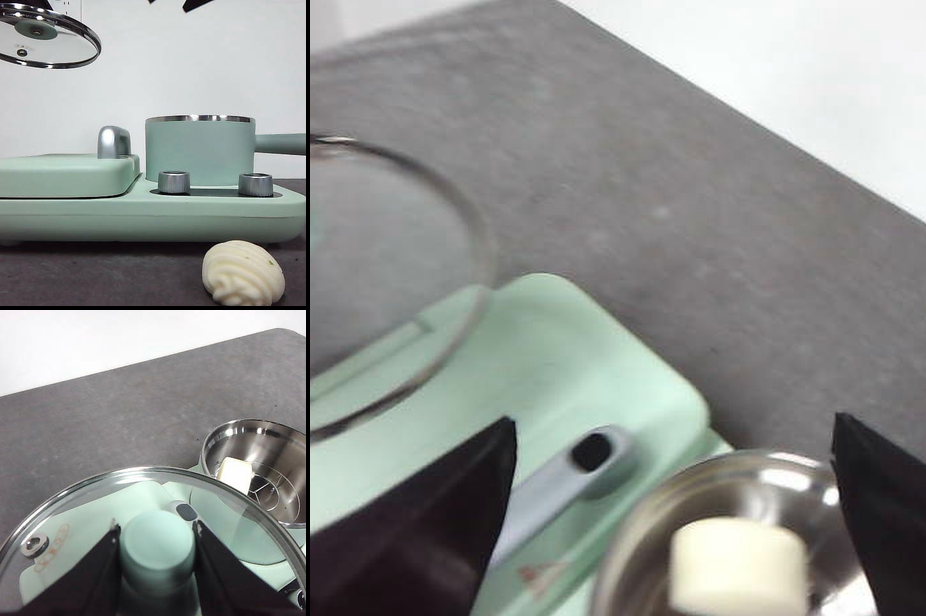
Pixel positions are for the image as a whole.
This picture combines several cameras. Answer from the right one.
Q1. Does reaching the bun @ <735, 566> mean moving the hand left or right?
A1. right

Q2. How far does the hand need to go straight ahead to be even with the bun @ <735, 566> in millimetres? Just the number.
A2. 100

